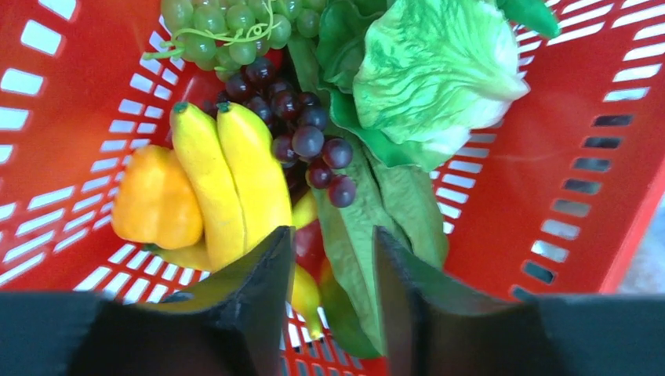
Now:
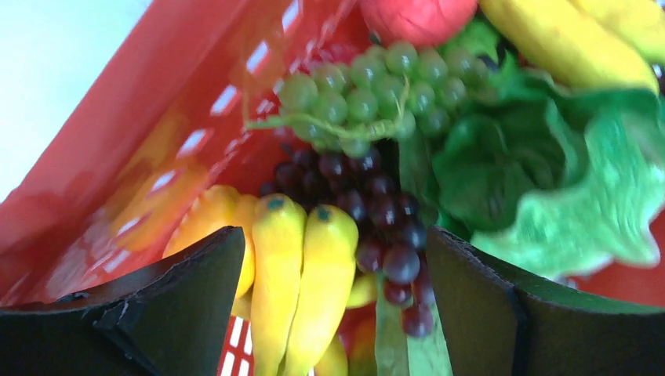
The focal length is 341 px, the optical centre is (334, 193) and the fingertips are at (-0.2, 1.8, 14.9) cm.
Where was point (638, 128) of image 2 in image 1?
out of view
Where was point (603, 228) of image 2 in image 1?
[450, 51]
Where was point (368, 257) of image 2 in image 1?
[283, 148]
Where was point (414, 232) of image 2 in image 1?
[315, 115]
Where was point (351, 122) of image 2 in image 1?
[232, 30]
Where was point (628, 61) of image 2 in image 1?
out of view
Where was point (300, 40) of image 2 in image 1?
out of view
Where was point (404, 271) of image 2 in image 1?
[310, 145]
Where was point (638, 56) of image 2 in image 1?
out of view
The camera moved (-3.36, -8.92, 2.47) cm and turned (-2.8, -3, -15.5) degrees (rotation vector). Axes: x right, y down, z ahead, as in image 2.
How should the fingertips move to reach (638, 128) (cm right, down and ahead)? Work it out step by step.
Same point in image 1: out of view, so can't triangulate
Estimated depth: about 16.4 cm
Right of the camera: about 15.0 cm
Down from the camera: about -3.2 cm
Offset = (right, down, depth) - fingertips = (15.0, -3.2, 16.4) - (-0.2, 1.8, 14.9) = (15.2, -5.0, 1.5) cm
Would the fingertips close on that exact spot? no
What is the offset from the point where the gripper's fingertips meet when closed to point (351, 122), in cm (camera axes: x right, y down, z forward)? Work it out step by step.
Same point in image 1: (232, 30)
Lens distortion: small
Without the rotation = (232, 30) rotated by (2.8, 3, 15.5) degrees = (298, -8)
Parallax in y = -8 - 122 = -130 px
Pixels from centre = -8 - 193 = -201 px
Depth = (focal length * move down - pixels from centre * move ahead) / parallax = (341 * (-8.92) - (-201) * 2.47) / (-130) = (-3041.72 - (-496.47)) / (-130) = -2545.25 / (-130) = 19.6 cm
Right of the camera = (x - centre x) * depth / focal length = (351 - 334) * 19.6 / 341 = 1.0 cm
Down from the camera = (y - centre y) * depth / focal length = (122 - 193) * 19.6 / 341 = -4.1 cm
Offset = (right, down, depth) - fingertips = (1.0, -4.1, 19.6) - (-0.2, 1.8, 14.9) = (1.2, -5.9, 4.7) cm
Would the fingertips close on that exact spot? no
